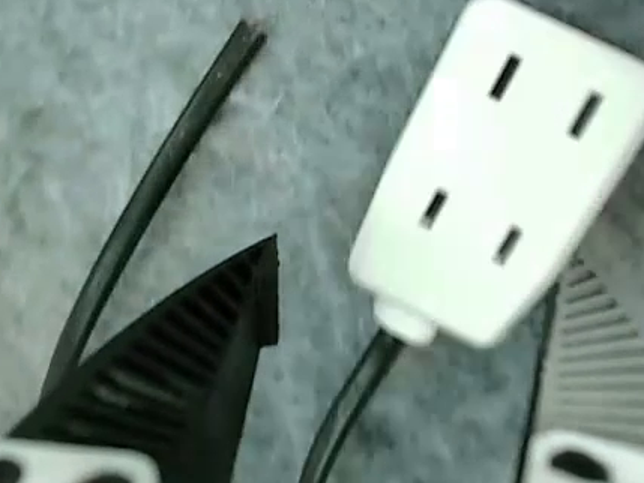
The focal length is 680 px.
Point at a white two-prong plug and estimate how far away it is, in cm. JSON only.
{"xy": [532, 119], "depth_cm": 9.7}
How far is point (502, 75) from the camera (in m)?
0.096
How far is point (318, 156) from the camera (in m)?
0.123
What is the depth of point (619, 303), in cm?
10.2
